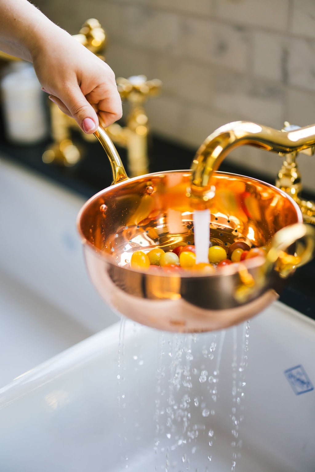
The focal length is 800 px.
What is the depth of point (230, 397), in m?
1.048
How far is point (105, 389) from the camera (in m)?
0.973
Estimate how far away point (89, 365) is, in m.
0.949
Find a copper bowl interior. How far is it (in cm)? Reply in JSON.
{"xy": [170, 229], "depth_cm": 81.2}
